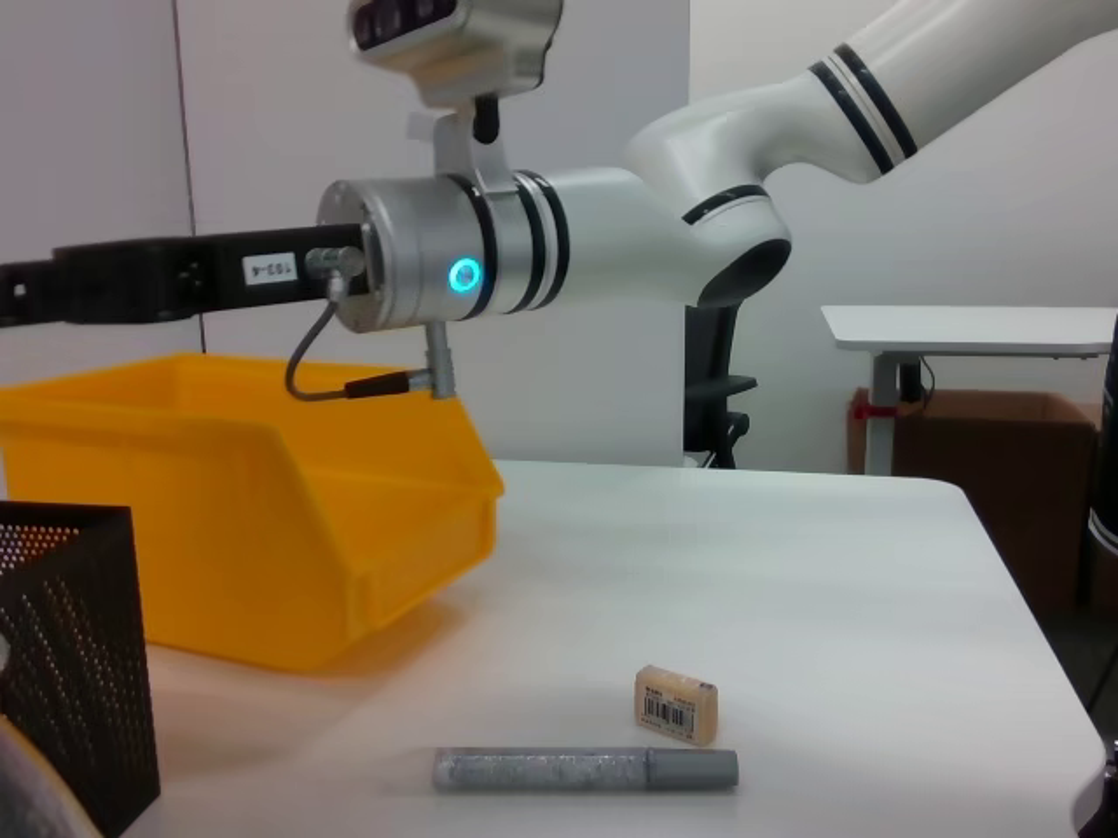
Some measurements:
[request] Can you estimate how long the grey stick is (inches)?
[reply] 4.3 in
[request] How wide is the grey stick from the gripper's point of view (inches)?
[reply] 0.6 in
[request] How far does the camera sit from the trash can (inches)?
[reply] 17.9 in
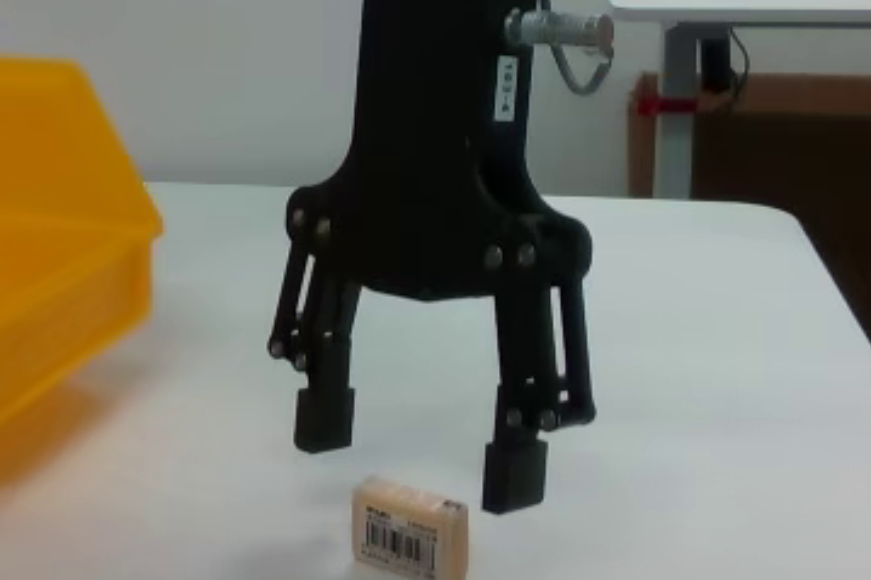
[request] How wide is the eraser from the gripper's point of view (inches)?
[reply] 1.3 in
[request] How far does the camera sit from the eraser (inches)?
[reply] 16.3 in
